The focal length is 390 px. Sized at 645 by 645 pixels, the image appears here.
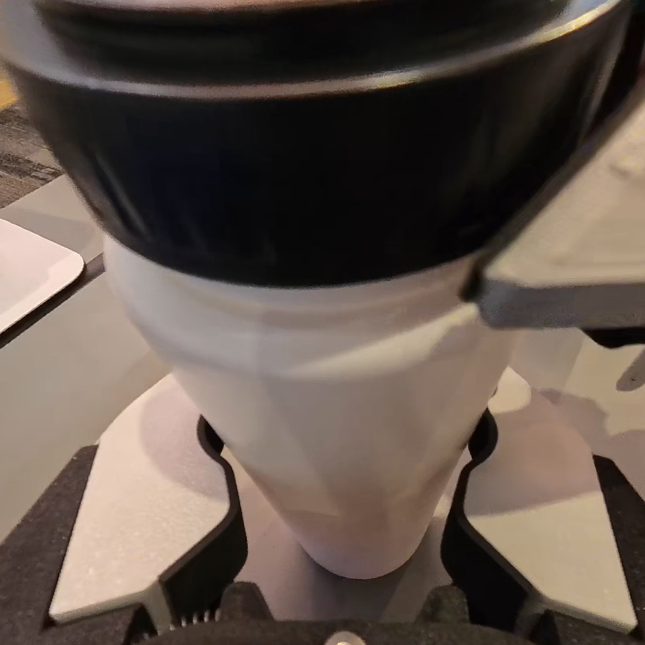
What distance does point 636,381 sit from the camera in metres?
0.071

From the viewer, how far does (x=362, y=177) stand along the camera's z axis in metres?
0.034

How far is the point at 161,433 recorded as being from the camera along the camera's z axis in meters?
0.090

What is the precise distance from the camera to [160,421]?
94mm

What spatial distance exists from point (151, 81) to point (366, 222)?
0.019 m

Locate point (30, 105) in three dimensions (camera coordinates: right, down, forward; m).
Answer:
(-0.025, -0.018, 0.040)

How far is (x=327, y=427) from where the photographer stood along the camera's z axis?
0.200 feet

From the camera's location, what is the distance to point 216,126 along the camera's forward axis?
33 mm

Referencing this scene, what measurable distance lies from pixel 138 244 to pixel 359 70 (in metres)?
0.028

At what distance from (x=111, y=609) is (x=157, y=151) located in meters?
0.061

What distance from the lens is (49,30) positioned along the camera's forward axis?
39 mm

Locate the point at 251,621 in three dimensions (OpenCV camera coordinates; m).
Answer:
(-0.009, 0.040, 0.048)

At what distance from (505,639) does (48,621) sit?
6.3 cm

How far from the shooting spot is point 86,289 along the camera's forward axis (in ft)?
1.147

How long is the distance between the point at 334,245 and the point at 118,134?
1.9 cm

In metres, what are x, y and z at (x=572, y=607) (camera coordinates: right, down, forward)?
(0.038, 0.043, 0.051)

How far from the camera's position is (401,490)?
0.276ft
